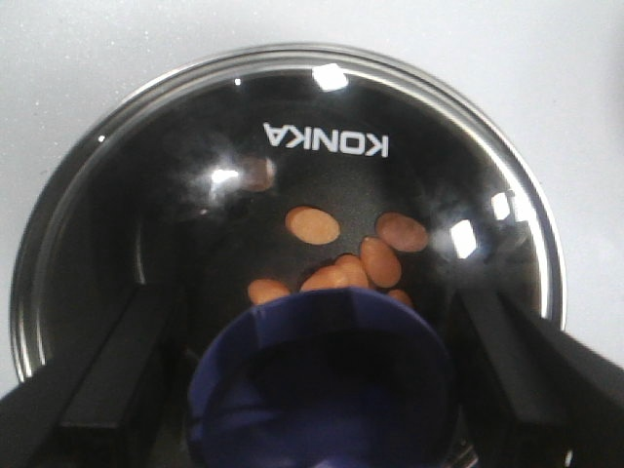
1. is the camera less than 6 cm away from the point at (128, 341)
No.
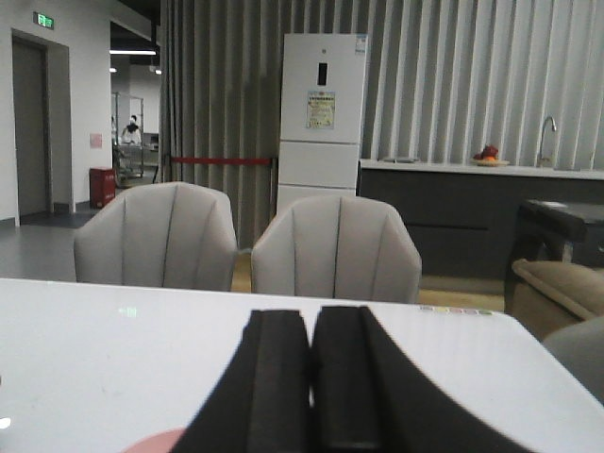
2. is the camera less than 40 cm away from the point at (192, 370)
No.
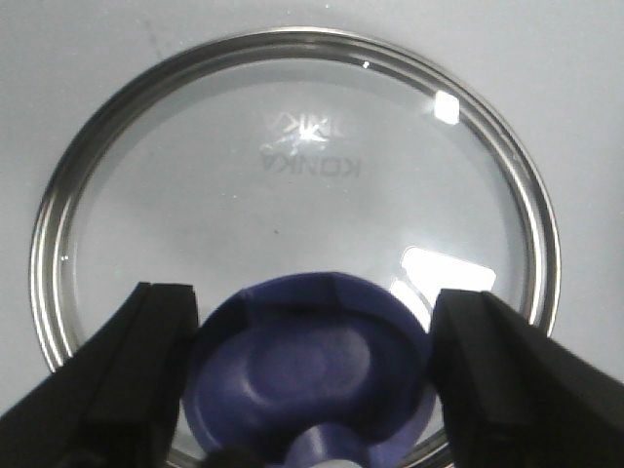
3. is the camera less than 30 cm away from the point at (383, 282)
Yes.
